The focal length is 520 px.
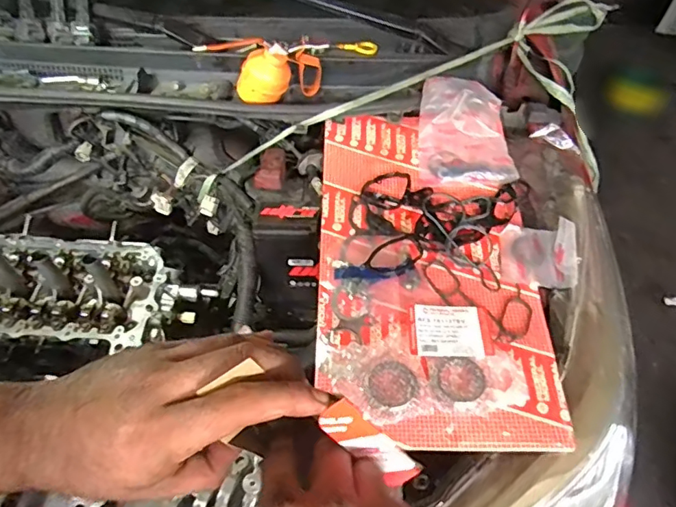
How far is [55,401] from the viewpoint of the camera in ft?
0.852

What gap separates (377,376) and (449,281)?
0.171 metres

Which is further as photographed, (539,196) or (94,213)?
(94,213)

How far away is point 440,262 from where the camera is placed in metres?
0.710

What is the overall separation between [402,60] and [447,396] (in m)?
0.575

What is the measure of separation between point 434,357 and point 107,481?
0.434 m

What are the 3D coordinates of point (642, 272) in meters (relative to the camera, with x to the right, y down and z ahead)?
(1.323, 0.082, 2.244)

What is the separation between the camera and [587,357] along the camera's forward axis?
0.633 metres

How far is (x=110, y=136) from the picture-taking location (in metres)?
0.913

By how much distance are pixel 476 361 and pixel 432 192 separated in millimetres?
269

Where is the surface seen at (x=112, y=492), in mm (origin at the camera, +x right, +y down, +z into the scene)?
(-110, 117, 253)

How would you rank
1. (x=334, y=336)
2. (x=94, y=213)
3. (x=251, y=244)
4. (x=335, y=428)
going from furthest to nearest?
1. (x=94, y=213)
2. (x=251, y=244)
3. (x=334, y=336)
4. (x=335, y=428)

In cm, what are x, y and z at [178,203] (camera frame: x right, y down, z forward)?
(-37.1, -11.7, 120.0)

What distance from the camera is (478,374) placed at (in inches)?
23.56

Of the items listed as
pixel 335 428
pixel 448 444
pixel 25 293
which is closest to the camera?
pixel 335 428

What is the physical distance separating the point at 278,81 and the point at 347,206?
9.19 inches

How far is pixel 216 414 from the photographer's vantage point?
0.775 feet

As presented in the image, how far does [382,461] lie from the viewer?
0.287 metres

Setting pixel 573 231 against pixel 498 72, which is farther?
pixel 498 72

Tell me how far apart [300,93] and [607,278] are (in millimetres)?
565

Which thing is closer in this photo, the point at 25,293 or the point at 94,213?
the point at 25,293

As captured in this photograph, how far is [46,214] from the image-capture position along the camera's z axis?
1.353 meters

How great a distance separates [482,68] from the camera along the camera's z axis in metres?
0.931
